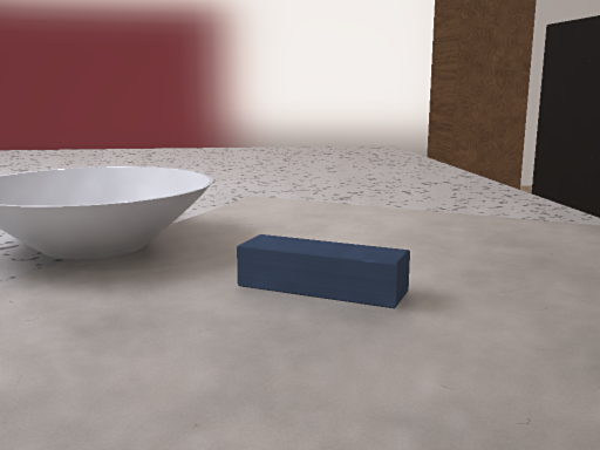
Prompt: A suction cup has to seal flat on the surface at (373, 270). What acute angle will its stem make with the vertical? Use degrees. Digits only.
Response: 90

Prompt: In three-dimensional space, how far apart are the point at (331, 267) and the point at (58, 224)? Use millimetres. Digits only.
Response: 148

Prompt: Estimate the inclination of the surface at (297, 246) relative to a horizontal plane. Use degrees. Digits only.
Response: 1

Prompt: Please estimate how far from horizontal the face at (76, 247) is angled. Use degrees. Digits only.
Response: 40

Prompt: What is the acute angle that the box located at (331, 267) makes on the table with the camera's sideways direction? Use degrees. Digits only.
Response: 23

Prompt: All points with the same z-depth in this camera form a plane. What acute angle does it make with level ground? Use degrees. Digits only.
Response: 77

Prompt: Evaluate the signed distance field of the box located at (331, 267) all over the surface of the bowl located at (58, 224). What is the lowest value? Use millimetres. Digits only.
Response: 51

